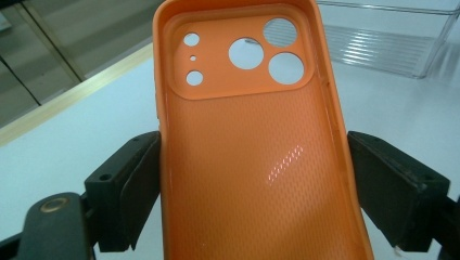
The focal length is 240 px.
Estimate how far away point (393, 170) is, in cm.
6.3
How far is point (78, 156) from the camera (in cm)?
26.9
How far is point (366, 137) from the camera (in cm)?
8.3
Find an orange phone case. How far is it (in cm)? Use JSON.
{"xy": [259, 198], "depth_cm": 8.8}
